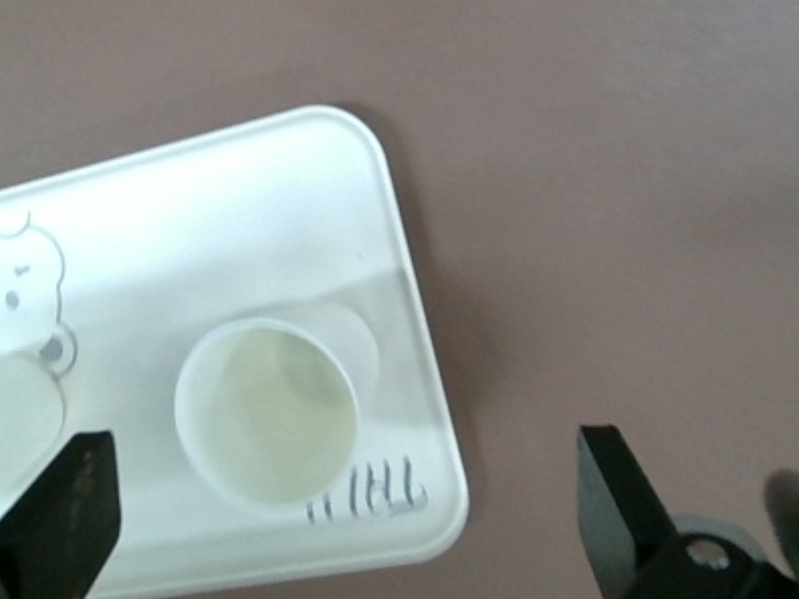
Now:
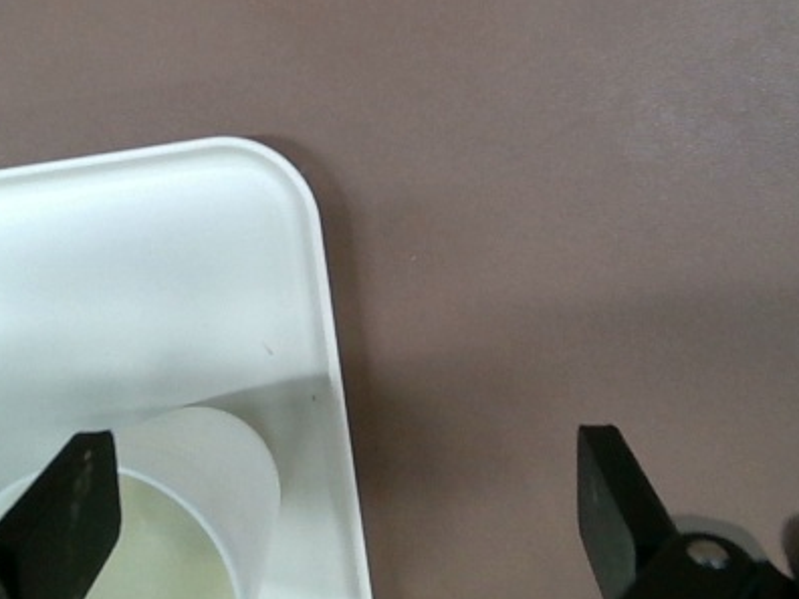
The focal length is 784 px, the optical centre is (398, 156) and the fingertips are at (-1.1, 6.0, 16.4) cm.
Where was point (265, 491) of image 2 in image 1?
[367, 350]
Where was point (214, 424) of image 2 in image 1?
[327, 311]
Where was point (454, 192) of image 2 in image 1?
[482, 129]
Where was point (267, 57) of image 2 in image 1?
[334, 45]
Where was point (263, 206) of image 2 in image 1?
[344, 153]
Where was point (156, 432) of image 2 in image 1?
[287, 313]
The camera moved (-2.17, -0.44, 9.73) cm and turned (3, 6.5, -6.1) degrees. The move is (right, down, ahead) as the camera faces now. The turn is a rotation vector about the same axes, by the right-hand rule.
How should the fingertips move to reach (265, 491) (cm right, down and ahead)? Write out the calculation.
Match in image 1: (367, 350)
Lens distortion: small
Without the rotation = (367, 350) rotated by (-3, -6.5, 6.1) degrees = (253, 388)
Parallax in y = 388 - 491 = -103 px
Pixels from centre = 388 - 156 = 232 px
Depth = (focal length · move down - pixels from centre · move ahead) / parallax = (784 · (-0.44) - 232 · 9.73) / (-103) = (-344.96 - 2257.36) / (-103) = -2602.32 / (-103) = 25.3 cm
Right of the camera = (x - centre x) · depth / focal length = (265 - 398) · 25.3 / 784 = -4.3 cm
Down from the camera = (y - centre y) · depth / focal length = (491 - 156) · 25.3 / 784 = 10.8 cm
From the fingertips = (right, down, depth) - fingertips = (-4.3, 10.8, 25.3) - (-1.1, 6.0, 16.4) = (-3.2, 4.8, 8.9) cm
Between the fingers? no
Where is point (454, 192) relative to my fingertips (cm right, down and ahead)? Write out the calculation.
Match in image 1: (482, 129)
Lens distortion: small
Without the rotation = (482, 129) rotated by (-3, -6.5, 6.1) degrees = (393, 174)
Parallax in x = 393 - 454 = -61 px
Pixels from centre = 393 - 398 = -5 px
Depth = (focal length · move right - pixels from centre · move ahead) / parallax = (784 · (-2.17) - (-5) · 9.73) / (-61) = (-1701.28 - (-48.65)) / (-61) = -1652.63 / (-61) = 27.1 cm
Right of the camera = (x - centre x) · depth / focal length = (454 - 398) · 27.1 / 784 = 1.9 cm
Down from the camera = (y - centre y) · depth / focal length = (192 - 156) · 27.1 / 784 = 1.2 cm
From the fingertips = (right, down, depth) - fingertips = (1.9, 1.2, 27.1) - (-1.1, 6.0, 16.4) = (3.0, -4.8, 10.7) cm
Between the fingers? no
